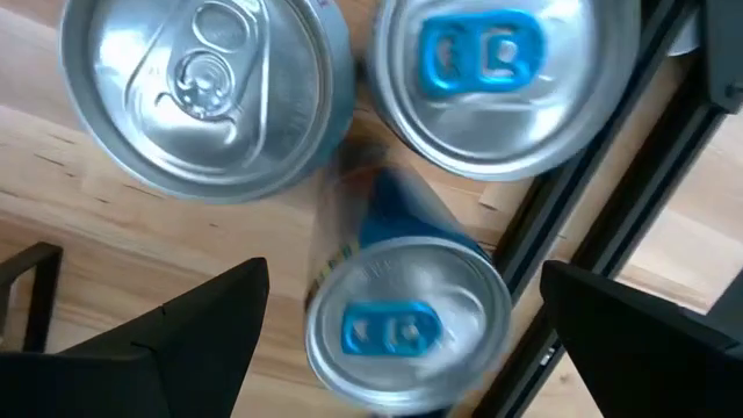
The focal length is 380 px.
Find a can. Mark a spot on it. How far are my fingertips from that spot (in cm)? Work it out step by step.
Where the fingertips would meet: at (414, 273), depth ≈ 10.9 cm
Can: at (210, 80), depth ≈ 7.5 cm
Forward = object depth - fingertip depth = 7.5 - 10.9 = -3.4 cm
Right of the fingertips ≈ -4.4 cm
Down from the fingertips ≈ -4.5 cm
Straight-line distance = √(forward² + right² + down²) = √((-3.4)² + (-4.4)² + (-4.5)²) = 7.2 cm
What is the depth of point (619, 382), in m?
0.078
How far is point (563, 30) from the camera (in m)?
0.075
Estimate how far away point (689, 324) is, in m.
0.068
